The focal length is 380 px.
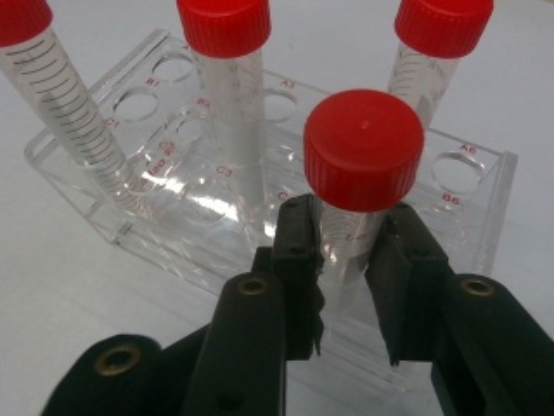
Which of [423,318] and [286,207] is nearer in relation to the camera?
[423,318]

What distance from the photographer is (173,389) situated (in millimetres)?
62

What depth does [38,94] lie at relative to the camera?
0.357ft

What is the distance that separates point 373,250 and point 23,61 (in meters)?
0.099

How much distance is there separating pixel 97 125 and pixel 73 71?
0.063ft

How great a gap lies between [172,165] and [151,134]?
0.017 m

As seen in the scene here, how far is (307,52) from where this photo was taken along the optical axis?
0.266 meters

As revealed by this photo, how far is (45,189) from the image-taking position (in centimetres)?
21.5

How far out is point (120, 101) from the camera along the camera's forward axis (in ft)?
0.485

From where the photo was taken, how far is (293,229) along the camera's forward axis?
0.284 ft

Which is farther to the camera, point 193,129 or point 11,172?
point 11,172

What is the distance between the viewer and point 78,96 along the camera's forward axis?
0.382ft

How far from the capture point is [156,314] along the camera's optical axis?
0.580 feet

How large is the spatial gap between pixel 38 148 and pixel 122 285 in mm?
74

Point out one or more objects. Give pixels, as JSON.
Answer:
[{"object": "clear plastic rack", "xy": [134, 104]}]

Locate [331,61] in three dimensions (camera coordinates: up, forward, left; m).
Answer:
(0.102, 0.260, -0.038)

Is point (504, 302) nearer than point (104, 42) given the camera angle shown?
Yes

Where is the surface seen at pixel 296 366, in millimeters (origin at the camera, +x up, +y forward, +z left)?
(-68, 162, -9)
